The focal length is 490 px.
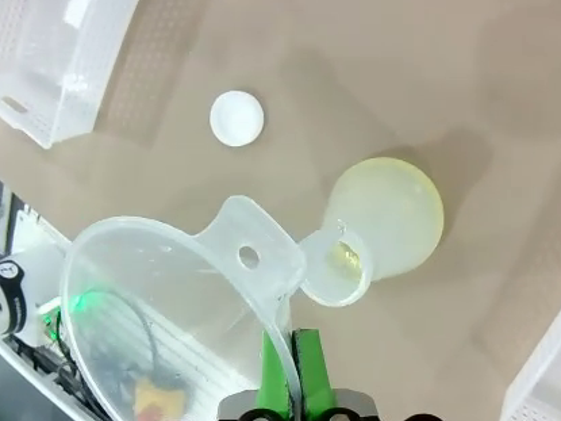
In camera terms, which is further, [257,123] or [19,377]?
[19,377]

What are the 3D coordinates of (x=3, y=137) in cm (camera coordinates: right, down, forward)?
(-40.6, -11.2, 63.6)

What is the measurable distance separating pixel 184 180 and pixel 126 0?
207mm

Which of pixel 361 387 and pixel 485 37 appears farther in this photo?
pixel 361 387

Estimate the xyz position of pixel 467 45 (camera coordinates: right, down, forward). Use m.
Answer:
(0.156, -0.140, 0.377)

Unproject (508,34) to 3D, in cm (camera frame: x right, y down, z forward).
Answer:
(18.9, -14.8, 36.0)

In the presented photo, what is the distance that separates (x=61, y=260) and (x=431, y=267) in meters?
0.639

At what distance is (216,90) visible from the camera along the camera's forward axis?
479 millimetres

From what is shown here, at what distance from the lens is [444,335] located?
0.434m

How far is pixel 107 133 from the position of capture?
548mm

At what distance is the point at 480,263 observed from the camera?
1.339 ft

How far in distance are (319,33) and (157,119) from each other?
200mm

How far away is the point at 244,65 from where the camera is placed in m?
0.462

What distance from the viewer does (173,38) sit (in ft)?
1.600

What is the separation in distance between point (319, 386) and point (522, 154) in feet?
1.106

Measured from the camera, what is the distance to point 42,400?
0.862m

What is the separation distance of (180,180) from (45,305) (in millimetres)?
412

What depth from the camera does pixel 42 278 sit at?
75.1 cm

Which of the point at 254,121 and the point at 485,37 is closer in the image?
the point at 485,37

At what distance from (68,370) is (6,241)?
1.535 m

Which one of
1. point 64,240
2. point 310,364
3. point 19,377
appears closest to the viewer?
point 310,364

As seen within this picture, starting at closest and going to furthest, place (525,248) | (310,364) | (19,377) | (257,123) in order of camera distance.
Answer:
(310,364) → (525,248) → (257,123) → (19,377)

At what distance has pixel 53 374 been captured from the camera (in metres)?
0.885
